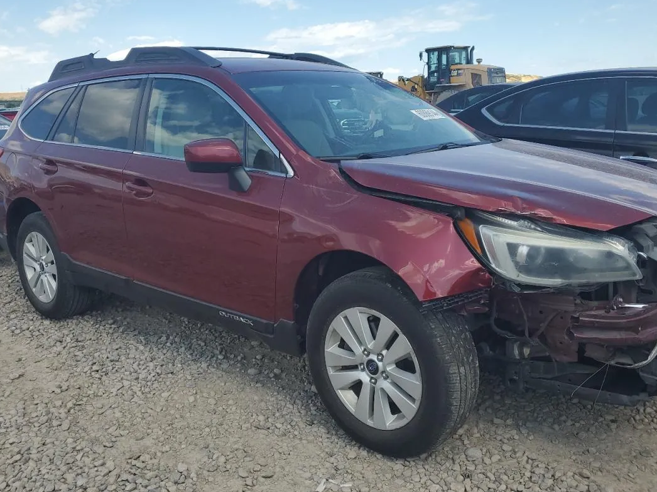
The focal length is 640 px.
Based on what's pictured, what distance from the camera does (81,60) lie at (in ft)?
15.5

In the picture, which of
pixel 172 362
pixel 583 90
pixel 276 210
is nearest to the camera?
pixel 276 210

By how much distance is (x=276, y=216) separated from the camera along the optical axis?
308cm

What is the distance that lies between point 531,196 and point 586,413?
4.28 ft

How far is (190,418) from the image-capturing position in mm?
3372

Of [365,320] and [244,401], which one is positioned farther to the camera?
[244,401]

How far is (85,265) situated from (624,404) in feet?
11.0

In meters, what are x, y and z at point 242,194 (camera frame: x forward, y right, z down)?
(3.22, -0.43, -0.26)

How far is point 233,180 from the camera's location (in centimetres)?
322

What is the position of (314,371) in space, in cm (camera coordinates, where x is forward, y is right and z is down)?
(308, -7, 60)

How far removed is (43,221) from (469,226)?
3.33 metres

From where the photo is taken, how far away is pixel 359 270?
286 cm

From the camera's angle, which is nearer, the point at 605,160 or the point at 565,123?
the point at 605,160

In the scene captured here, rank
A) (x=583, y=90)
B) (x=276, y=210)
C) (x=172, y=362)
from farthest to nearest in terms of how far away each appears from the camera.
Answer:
(x=583, y=90) → (x=172, y=362) → (x=276, y=210)

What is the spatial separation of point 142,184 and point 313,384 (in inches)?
59.7

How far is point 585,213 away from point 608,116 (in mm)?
3304

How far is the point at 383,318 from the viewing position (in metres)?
2.74

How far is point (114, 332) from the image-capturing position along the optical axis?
4.61m

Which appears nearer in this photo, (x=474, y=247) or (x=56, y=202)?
(x=474, y=247)

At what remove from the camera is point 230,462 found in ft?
9.77

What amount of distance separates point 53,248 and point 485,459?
3.25 meters

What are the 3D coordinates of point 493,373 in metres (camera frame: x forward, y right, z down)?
(2.88, 0.74, 0.57)

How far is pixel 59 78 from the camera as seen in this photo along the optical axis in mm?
4851
